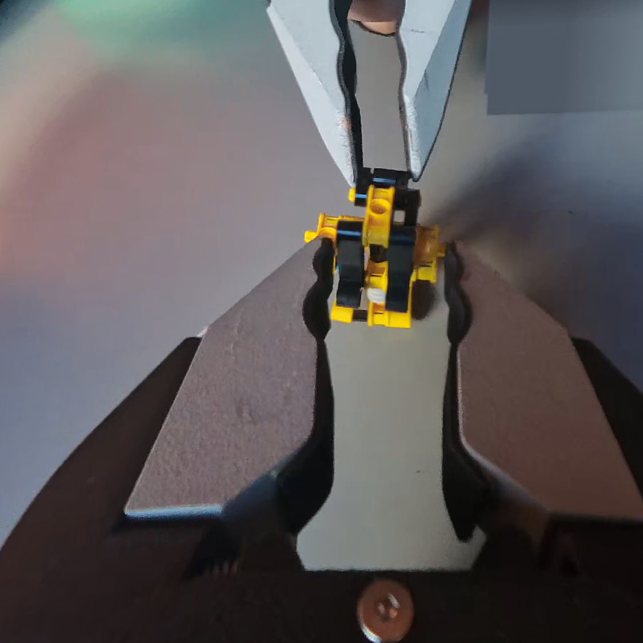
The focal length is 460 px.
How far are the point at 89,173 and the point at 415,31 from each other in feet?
0.745

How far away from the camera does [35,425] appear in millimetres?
224

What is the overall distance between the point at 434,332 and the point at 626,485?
4.64 inches

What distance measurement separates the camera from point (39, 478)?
0.212 m

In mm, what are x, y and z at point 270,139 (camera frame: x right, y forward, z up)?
(-26, 257, 102)

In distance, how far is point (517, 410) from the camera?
0.075 m

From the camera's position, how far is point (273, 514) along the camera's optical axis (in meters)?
0.072

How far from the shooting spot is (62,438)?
216 mm

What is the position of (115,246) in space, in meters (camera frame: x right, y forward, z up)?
(-0.104, 0.258, 0.041)

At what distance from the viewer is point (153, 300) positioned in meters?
0.234

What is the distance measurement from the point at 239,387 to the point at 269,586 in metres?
0.037

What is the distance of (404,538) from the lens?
154 millimetres

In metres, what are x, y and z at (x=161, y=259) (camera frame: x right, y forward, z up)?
(-0.077, 0.244, 0.032)

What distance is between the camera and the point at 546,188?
0.614 feet

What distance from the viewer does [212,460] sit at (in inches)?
2.95
